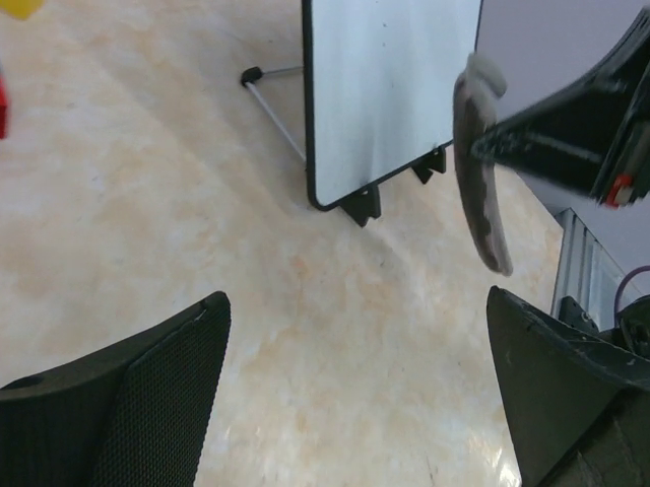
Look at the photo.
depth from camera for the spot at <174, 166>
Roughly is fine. 32 centimetres
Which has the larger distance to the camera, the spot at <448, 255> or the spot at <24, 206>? the spot at <448, 255>
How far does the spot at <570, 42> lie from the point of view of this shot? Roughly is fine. 58 centimetres
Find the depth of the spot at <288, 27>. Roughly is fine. 47 centimetres
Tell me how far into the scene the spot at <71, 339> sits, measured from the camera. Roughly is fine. 24 centimetres
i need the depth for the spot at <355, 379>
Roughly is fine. 32 centimetres
